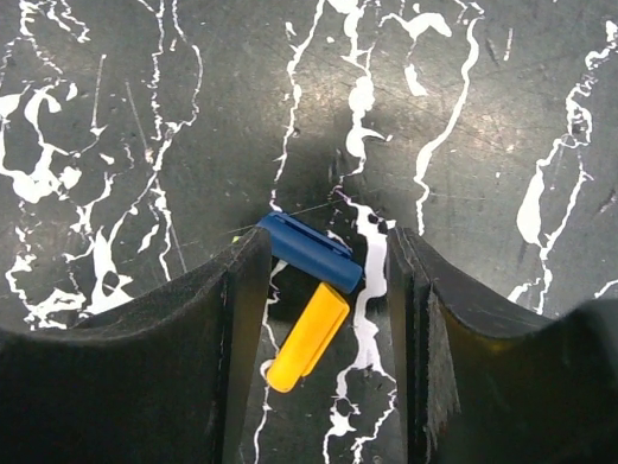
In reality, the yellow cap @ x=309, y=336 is 1.5 cm wide.
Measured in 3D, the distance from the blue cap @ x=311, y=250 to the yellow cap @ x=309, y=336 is 3.1 cm.
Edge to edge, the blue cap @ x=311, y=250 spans 1.5 cm.
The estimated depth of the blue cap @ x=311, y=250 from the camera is 16.5 cm.
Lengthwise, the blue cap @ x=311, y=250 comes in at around 4.2 cm.
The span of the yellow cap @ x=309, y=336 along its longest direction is 4.1 cm.
